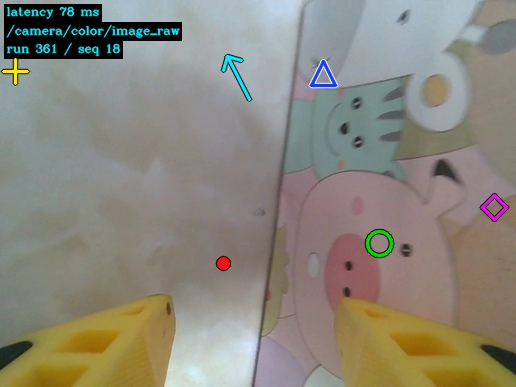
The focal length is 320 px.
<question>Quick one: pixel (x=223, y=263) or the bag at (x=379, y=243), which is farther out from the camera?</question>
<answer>Pixel (x=223, y=263) is further.</answer>
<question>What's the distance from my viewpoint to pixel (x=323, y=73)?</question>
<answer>I'd say 4.5 inches.</answer>
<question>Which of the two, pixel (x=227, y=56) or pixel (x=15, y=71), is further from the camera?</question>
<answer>I'd go with pixel (x=227, y=56).</answer>
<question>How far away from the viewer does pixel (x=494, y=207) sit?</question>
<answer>Looks like 2.8 inches.</answer>
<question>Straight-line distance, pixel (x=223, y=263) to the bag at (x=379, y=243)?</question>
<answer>It's about 2.1 inches.</answer>
